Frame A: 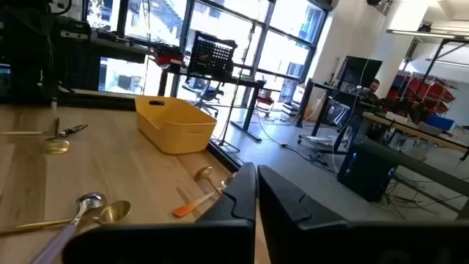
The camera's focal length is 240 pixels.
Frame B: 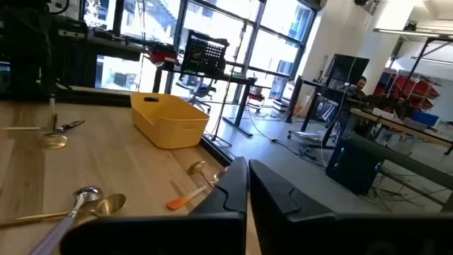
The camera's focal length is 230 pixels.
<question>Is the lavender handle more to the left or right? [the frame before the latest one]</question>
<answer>Left</answer>
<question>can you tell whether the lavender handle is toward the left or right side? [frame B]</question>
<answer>Left</answer>
